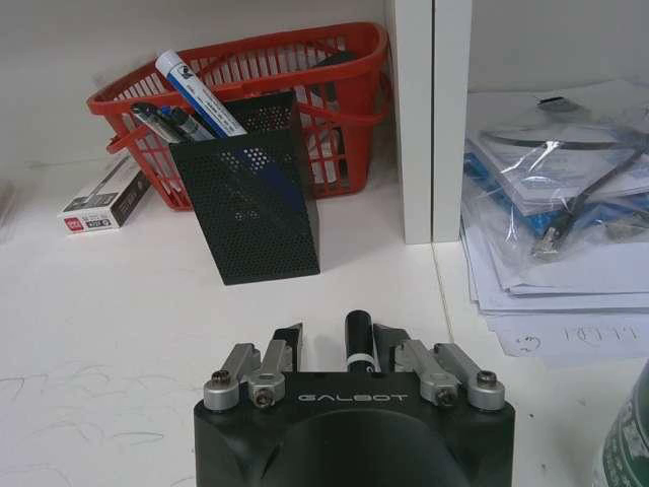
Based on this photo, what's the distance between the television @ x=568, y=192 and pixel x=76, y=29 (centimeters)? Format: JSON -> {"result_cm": null}
Depth-wise, pixel x=605, y=192 or the small box @ x=102, y=198: which comes first? Format: JSON -> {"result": "pixel x=605, y=192"}
Okay, pixel x=600, y=246 versus pixel x=38, y=157: which one's closer to the camera? Format: JSON -> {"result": "pixel x=600, y=246"}
Please report the distance between the lens and pixel x=417, y=201. Report lengths in centimeters. Format: JSON -> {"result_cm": 26.9}
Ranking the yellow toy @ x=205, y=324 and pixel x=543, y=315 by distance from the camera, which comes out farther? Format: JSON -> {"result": null}
